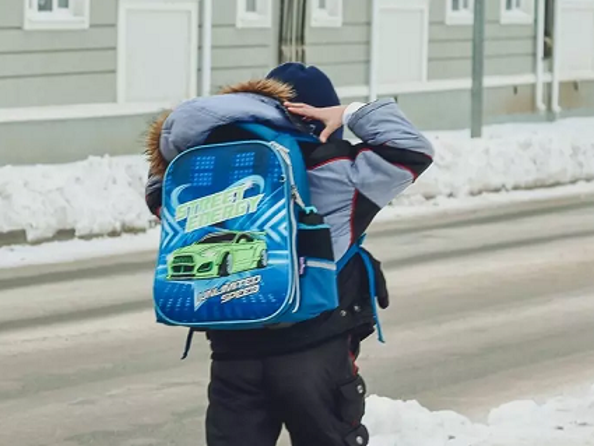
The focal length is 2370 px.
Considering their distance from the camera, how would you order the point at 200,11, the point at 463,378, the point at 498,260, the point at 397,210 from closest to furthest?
1. the point at 463,378
2. the point at 498,260
3. the point at 397,210
4. the point at 200,11

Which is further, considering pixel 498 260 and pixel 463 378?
pixel 498 260

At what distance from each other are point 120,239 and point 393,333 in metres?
6.31

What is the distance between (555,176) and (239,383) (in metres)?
24.5

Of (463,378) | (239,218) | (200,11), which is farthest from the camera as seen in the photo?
(200,11)

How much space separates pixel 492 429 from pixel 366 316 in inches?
149

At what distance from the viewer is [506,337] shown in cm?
1463

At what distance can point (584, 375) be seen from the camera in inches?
514

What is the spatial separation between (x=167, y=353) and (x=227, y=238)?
7.16m

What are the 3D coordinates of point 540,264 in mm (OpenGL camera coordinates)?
(1975, -343, -19495)

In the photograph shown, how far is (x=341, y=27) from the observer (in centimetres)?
3474

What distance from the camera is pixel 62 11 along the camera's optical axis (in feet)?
92.9

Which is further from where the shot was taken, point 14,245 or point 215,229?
point 14,245

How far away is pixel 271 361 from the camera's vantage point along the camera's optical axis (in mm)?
6430

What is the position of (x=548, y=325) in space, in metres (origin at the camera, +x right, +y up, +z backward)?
(1.61, -0.66, -15.40)

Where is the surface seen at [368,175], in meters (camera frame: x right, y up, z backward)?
(0.19, 0.13, -6.54)

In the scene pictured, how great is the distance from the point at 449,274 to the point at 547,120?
23.4 meters

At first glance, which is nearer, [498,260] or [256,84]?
[256,84]

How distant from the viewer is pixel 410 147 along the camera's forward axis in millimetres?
6587

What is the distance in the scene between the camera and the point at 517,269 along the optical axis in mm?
19056

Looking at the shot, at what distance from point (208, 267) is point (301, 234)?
29 centimetres

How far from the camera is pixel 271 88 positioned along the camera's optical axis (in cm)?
656

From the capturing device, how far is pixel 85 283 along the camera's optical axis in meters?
17.1
